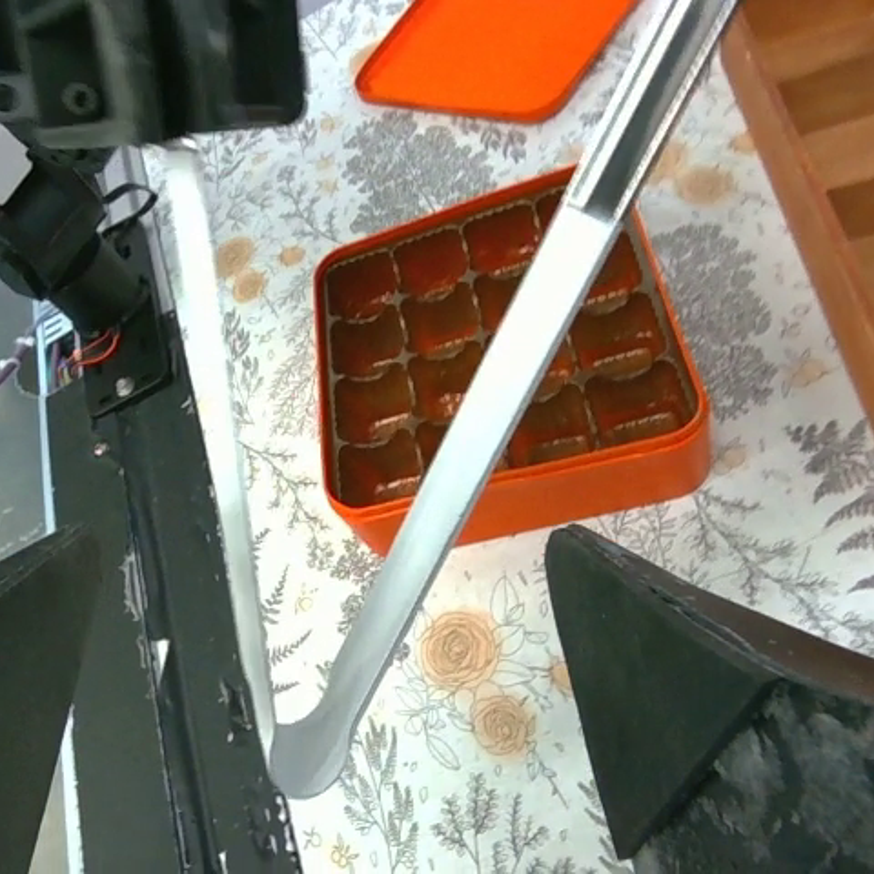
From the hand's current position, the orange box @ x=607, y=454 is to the right.
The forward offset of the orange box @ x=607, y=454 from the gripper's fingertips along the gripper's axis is 138 mm.
